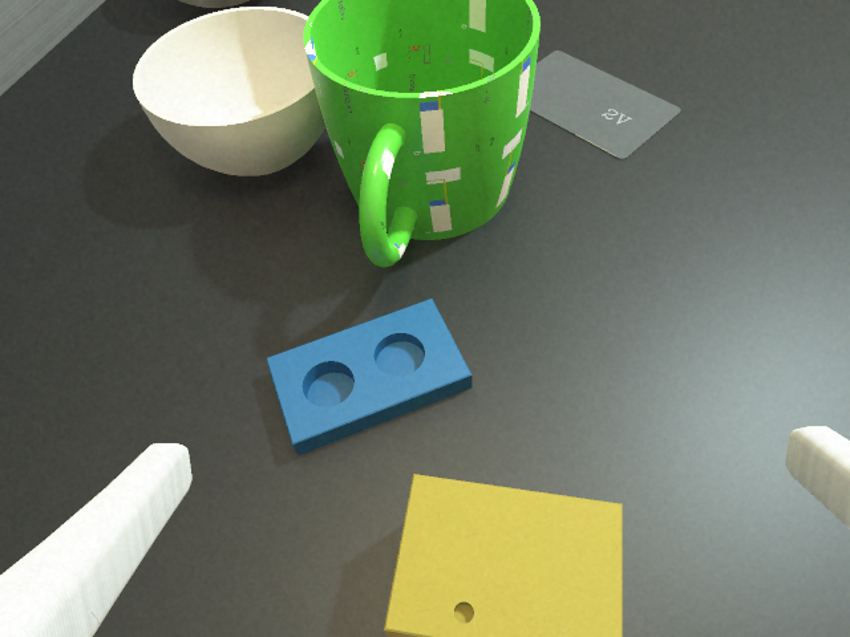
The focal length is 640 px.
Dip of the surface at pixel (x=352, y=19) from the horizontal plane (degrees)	89
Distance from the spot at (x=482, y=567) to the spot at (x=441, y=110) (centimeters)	15.7
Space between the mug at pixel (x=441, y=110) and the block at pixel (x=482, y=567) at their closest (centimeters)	8.6
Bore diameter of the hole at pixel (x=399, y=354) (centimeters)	2.0
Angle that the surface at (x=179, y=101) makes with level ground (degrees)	65
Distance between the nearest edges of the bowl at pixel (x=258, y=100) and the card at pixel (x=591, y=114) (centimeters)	9.4
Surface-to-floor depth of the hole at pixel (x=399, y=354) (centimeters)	0.7
